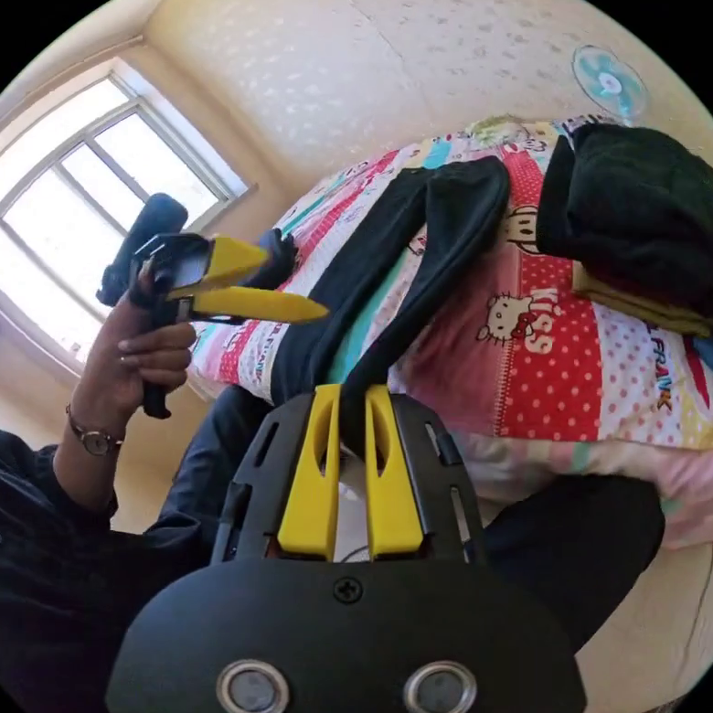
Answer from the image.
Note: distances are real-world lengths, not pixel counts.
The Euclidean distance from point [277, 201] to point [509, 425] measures 2602 mm.
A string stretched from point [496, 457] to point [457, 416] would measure 80 mm.
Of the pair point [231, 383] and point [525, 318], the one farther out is point [231, 383].
